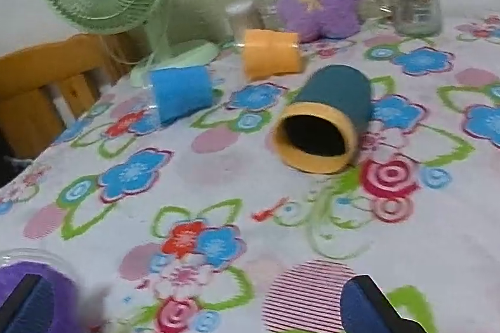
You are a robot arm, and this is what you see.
If the blue cup at (179, 92) were pushed straight toward the orange cup at (268, 52), which way would it move from the camera's view, right or left? Return JSON. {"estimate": "right"}
Which direction, as seen by the camera, would carry the blue cup at (179, 92) toward the orange cup at (268, 52) rather than away from it: left or right? Return JSON. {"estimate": "right"}
